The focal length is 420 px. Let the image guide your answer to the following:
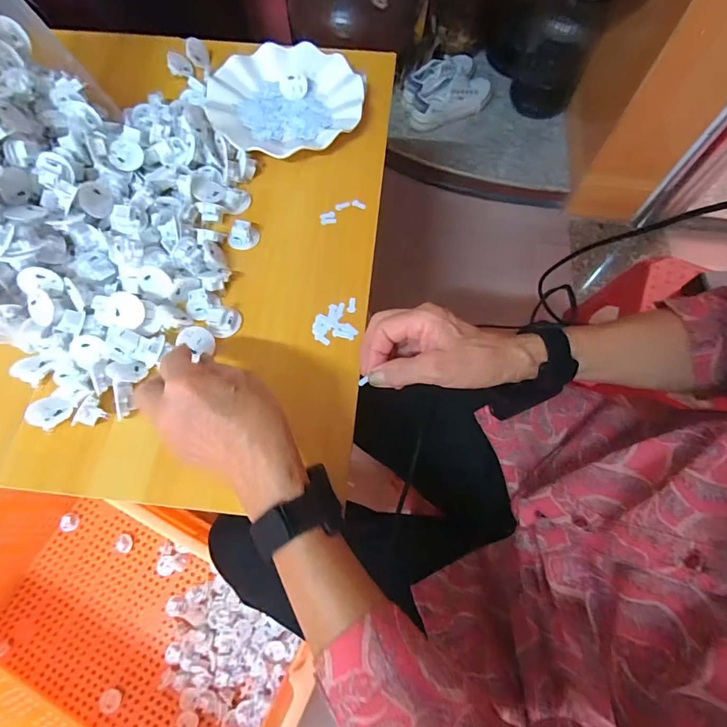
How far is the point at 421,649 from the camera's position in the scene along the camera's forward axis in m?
0.24

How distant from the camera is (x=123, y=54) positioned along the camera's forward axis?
0.61 metres

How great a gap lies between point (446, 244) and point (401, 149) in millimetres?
280

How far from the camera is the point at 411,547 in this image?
0.44 m

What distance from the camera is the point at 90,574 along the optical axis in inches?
30.58

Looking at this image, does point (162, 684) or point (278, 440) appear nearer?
point (278, 440)

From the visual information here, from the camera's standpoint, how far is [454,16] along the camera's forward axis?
1118 millimetres

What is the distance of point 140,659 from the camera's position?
28.49 inches

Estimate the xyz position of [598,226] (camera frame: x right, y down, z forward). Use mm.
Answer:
(610, -354, 1094)

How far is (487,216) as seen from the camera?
3.604 feet

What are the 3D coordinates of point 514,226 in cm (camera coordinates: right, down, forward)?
(39.0, -35.2, 108.6)

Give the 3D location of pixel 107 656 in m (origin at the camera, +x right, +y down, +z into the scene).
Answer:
(-0.441, 0.506, 0.727)

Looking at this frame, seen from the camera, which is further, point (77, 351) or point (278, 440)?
point (77, 351)

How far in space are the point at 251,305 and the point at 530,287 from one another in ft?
2.60

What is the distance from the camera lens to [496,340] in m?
0.34

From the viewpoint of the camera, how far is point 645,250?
109.2cm

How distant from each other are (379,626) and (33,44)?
1.960 ft

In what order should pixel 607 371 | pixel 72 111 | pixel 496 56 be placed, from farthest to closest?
pixel 496 56 → pixel 72 111 → pixel 607 371

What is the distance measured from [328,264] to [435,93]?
0.90 m

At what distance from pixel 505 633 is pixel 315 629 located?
230mm

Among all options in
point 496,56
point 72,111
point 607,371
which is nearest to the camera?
point 607,371

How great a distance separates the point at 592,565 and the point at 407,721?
19.2 cm

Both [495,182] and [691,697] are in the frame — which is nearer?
[691,697]
